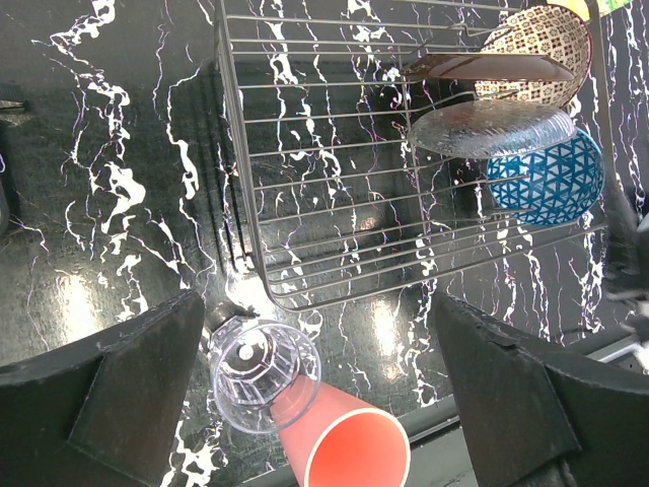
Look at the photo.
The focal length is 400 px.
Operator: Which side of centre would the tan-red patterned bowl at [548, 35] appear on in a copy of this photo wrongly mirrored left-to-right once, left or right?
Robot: left
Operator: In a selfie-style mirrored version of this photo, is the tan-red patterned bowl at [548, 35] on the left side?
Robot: yes
